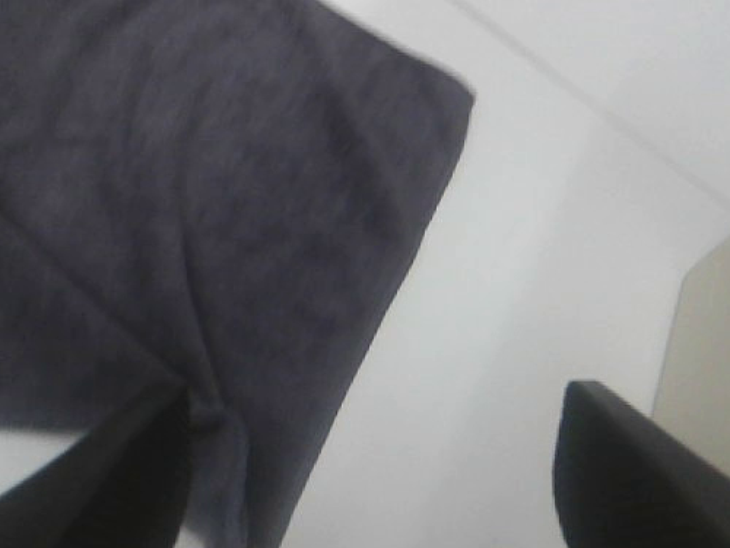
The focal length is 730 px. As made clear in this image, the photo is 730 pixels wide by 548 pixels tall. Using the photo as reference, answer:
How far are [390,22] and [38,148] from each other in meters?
0.221

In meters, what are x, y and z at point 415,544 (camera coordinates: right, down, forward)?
(0.021, 0.111, 0.308)

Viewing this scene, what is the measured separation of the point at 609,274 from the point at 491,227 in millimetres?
75

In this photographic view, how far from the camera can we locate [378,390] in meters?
0.333

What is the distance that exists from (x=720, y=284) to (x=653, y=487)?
0.325m

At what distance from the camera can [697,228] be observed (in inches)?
17.98

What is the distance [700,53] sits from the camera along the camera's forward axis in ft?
1.787

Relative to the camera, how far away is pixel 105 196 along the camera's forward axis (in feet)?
1.067

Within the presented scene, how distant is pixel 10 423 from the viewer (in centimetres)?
27.5

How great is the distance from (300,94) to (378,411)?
0.572 ft

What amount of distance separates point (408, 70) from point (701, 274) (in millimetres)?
202

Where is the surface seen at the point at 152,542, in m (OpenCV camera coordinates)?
(-0.029, 0.037, 0.103)

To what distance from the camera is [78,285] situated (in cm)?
30.0

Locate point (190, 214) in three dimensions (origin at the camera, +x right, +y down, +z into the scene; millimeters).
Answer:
(-80, -27, 335)

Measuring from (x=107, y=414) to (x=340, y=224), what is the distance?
141mm

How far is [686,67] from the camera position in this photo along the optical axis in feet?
1.739

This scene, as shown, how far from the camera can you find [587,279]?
406mm

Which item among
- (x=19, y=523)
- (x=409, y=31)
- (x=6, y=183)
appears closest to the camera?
(x=19, y=523)

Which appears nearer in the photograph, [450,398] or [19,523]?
[19,523]

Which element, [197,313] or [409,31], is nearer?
[197,313]

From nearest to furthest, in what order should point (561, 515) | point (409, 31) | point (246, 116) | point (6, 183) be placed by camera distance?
point (561, 515) → point (6, 183) → point (246, 116) → point (409, 31)

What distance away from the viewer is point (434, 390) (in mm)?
342

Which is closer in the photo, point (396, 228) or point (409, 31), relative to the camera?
point (396, 228)
